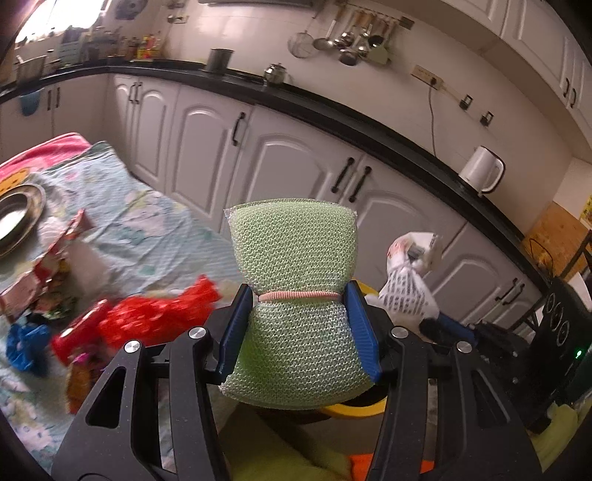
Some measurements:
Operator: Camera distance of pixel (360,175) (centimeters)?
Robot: Estimated at 64.7 centimeters.
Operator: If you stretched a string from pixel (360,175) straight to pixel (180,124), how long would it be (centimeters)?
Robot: Estimated: 76.4 centimeters.
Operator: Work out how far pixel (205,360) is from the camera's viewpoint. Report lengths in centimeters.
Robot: Estimated at 6.7 centimeters.
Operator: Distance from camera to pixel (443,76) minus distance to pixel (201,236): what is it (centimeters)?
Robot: by 42.4 centimeters
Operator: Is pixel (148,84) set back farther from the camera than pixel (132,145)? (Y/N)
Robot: N
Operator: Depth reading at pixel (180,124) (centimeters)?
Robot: It's 80.0 centimeters away.
